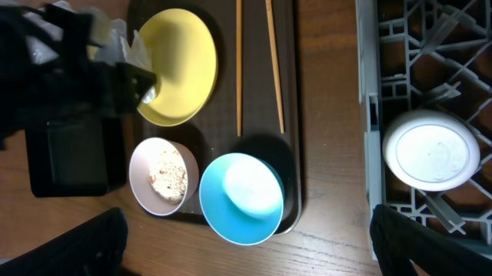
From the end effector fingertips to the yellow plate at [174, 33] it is 385mm.
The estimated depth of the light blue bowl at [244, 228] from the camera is 346mm.
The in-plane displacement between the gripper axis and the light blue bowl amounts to 0mm right and 189mm down.
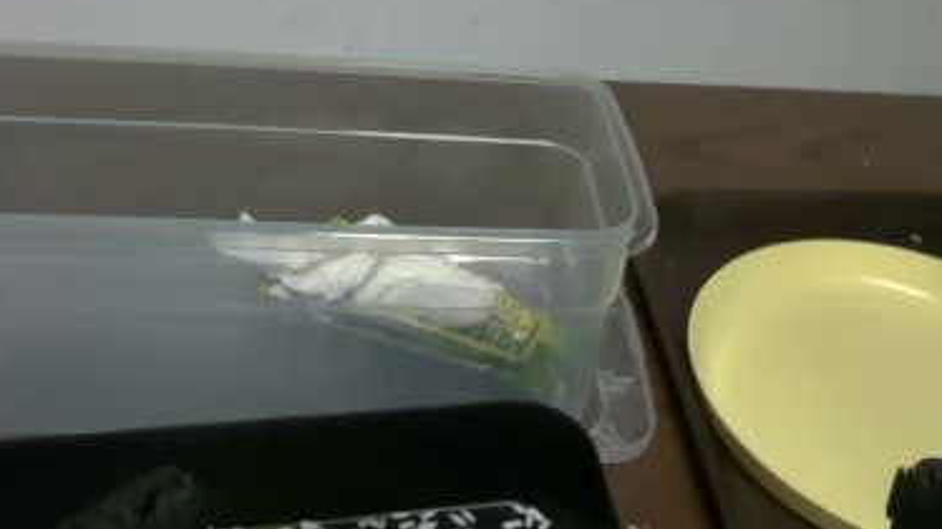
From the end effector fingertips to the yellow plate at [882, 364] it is 306mm.
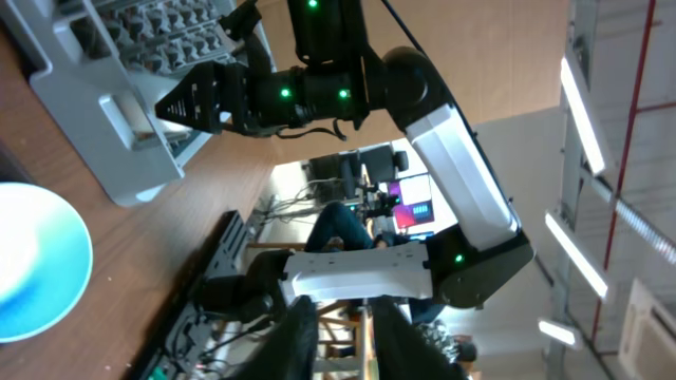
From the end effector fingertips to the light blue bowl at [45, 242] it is 348mm.
